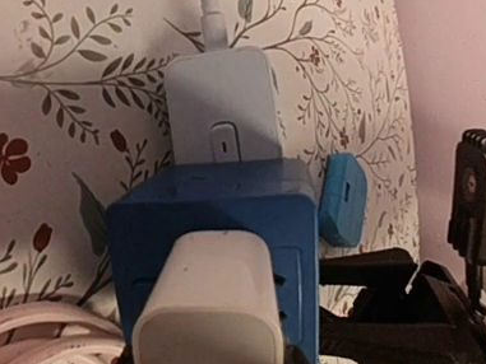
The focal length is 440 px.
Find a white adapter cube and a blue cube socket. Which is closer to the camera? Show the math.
White adapter cube: pixel (221, 99), depth ~ 16.9 cm
Blue cube socket: pixel (343, 201), depth ~ 29.8 cm
Depths: 16.9 < 29.8
Closer to the camera: white adapter cube
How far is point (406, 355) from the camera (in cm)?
13.6
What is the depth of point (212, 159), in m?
0.170
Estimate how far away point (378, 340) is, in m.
0.143
